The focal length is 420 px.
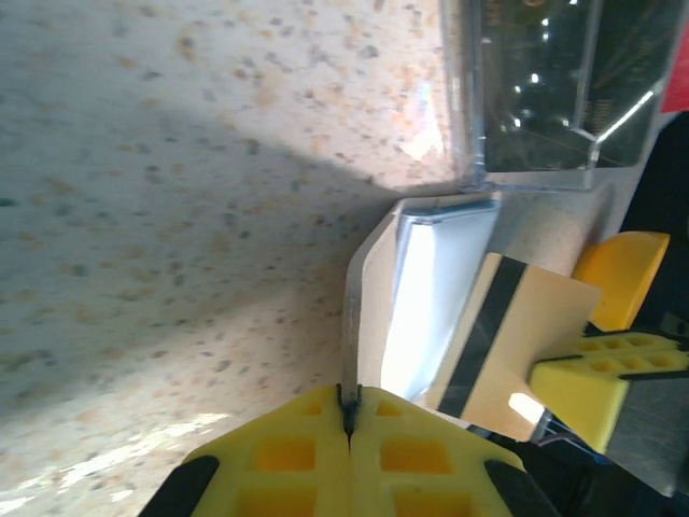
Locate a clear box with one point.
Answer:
(538, 86)

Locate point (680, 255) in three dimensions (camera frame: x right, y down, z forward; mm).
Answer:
(459, -3, 566)

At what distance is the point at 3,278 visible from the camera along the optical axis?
0.071 m

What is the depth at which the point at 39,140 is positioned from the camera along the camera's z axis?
0.068 m

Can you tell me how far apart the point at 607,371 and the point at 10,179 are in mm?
219

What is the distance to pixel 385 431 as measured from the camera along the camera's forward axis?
0.070 metres

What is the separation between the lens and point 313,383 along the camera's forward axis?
0.150 metres

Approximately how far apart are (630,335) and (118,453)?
224 millimetres

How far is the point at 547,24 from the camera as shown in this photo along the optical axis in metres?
0.125

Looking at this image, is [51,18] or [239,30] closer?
[51,18]

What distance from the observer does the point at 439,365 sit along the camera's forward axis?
0.206 metres

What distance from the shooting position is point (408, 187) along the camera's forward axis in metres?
0.151

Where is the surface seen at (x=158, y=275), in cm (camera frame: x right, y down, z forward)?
(-4.1, 0.4, 9.1)

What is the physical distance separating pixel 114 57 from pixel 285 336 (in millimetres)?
85

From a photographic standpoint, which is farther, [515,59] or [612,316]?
[612,316]

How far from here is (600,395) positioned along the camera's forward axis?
175 mm

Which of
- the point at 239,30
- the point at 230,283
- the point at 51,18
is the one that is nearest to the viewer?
the point at 51,18

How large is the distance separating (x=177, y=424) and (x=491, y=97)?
0.472 ft
